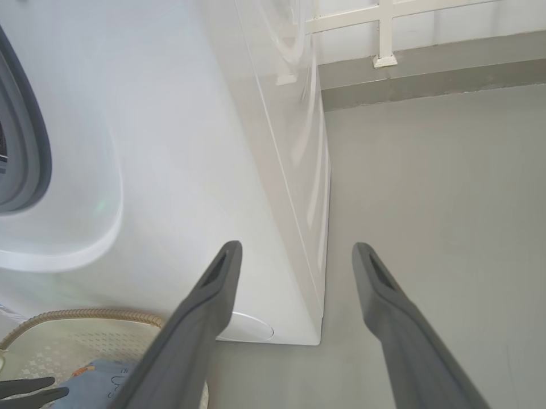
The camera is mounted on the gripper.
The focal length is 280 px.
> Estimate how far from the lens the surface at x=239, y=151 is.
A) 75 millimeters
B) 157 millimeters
B
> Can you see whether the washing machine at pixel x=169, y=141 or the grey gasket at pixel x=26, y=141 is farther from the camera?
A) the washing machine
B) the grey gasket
B
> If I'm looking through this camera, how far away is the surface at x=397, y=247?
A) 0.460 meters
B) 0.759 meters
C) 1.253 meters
A
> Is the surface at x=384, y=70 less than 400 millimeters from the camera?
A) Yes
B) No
B
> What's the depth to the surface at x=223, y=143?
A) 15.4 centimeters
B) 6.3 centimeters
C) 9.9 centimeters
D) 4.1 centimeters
A
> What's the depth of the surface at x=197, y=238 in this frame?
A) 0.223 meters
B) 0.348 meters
A
